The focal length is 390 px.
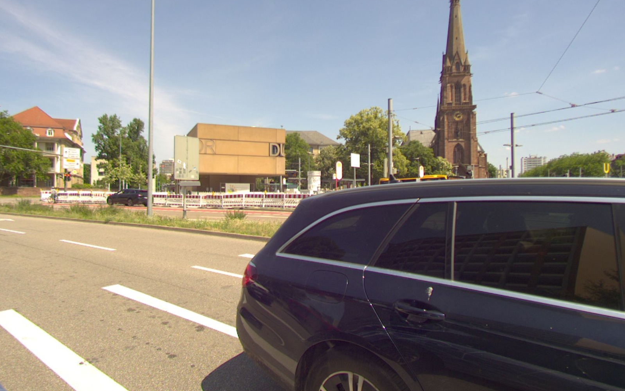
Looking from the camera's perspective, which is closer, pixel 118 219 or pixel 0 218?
pixel 118 219

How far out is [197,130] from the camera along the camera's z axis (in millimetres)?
36616

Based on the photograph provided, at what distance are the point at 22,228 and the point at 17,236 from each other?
134 inches

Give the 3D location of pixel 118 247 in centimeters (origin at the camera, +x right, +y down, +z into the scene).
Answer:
(-481, 125, 938)

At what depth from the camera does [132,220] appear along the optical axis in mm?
14934

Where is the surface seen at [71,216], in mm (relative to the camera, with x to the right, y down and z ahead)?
(-11000, 902, 17098)

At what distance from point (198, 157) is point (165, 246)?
614 cm

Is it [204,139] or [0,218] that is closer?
[0,218]

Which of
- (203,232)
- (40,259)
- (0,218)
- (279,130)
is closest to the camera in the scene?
(40,259)

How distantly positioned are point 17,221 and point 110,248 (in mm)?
12109

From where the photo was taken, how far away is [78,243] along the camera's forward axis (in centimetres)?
994

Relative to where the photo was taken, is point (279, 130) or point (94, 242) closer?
point (94, 242)

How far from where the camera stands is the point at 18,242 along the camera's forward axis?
10.4m

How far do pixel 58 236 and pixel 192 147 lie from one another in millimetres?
5408

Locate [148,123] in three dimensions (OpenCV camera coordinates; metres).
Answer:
(-6.84, -2.89, 15.58)

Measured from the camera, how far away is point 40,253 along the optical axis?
8716mm

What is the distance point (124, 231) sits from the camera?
12882 millimetres

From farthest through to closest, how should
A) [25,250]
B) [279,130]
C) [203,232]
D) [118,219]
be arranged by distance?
1. [279,130]
2. [118,219]
3. [203,232]
4. [25,250]

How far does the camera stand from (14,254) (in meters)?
8.54

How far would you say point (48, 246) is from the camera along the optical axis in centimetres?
979

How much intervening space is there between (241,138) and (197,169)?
24059mm

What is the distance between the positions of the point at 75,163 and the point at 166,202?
17.9 meters

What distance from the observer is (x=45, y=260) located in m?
7.69
